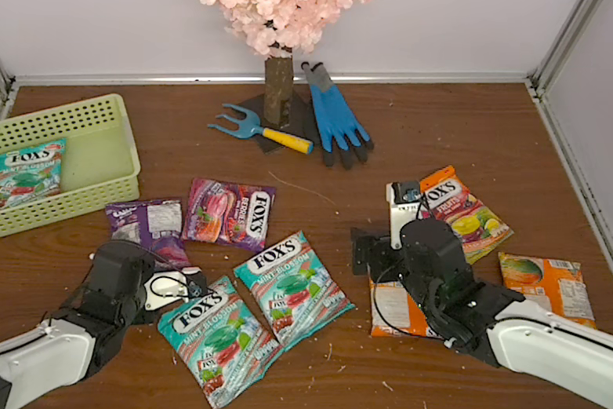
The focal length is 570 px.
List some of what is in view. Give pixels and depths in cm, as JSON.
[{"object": "green mint blossom candy bag", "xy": [294, 293], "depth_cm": 90.6}, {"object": "blue grey gardening glove", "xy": [338, 132], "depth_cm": 111.3}, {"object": "teal garden fork yellow handle", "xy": [245, 130], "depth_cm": 114.1}, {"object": "orange Fox's fruits candy bag", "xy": [480, 234], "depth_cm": 97.6}]
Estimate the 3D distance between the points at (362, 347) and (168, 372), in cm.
29.7
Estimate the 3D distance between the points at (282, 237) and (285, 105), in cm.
26.5
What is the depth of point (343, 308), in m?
0.899
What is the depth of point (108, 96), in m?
1.104
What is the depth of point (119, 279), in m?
0.708
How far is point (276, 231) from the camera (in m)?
0.993
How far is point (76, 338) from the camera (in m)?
0.621
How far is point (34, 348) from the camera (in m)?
0.564
